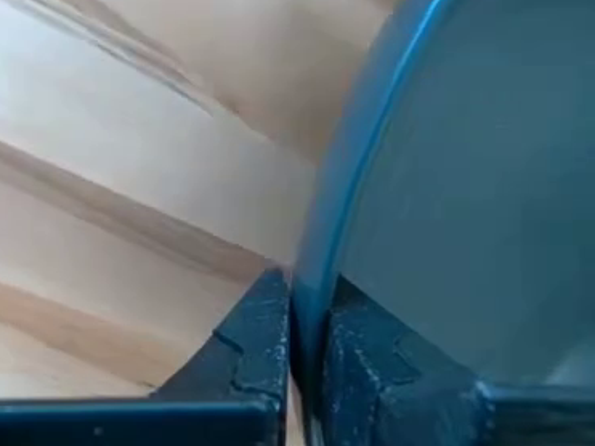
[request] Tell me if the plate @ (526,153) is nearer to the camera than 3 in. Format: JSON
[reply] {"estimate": false}
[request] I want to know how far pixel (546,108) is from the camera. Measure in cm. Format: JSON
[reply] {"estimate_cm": 14.5}
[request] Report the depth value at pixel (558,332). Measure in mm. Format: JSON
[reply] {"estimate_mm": 186}
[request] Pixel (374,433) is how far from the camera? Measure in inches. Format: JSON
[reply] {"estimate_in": 2.6}
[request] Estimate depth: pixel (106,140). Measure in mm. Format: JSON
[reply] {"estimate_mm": 149}
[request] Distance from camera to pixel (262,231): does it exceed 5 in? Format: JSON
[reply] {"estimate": true}
